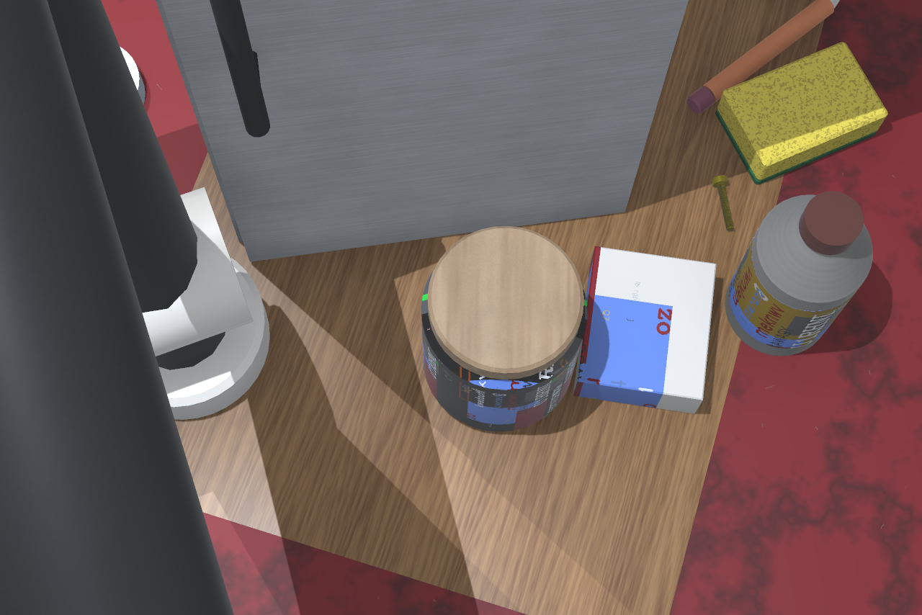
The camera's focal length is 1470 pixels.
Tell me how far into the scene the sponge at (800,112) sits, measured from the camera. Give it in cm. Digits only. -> 88.0
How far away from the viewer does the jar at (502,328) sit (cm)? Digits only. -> 74.6
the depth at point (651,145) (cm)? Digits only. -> 90.4
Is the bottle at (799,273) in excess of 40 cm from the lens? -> Yes
